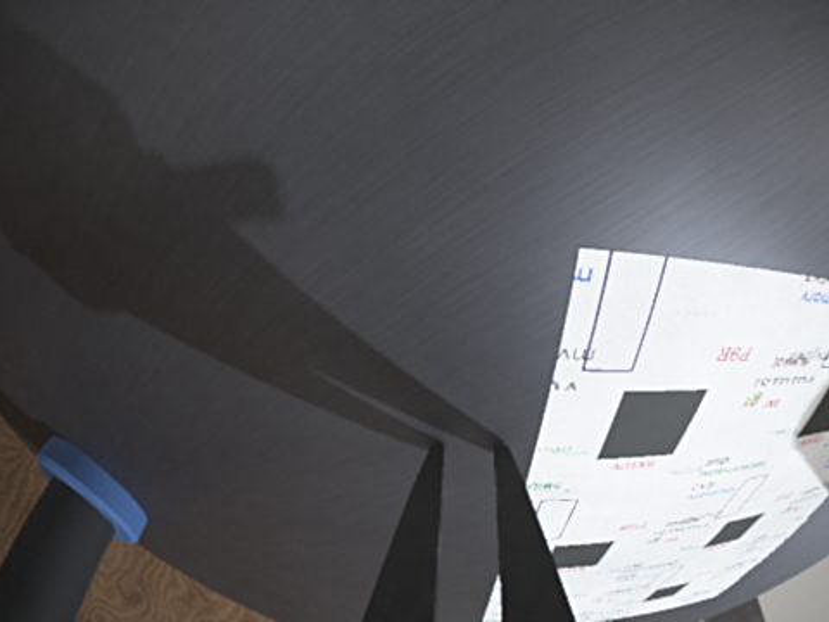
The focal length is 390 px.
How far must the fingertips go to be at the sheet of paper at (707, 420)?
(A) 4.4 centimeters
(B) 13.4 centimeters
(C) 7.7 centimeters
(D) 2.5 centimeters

C

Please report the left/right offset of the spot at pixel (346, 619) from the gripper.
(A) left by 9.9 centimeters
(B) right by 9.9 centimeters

A

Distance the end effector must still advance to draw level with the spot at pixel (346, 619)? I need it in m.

0.006 meters

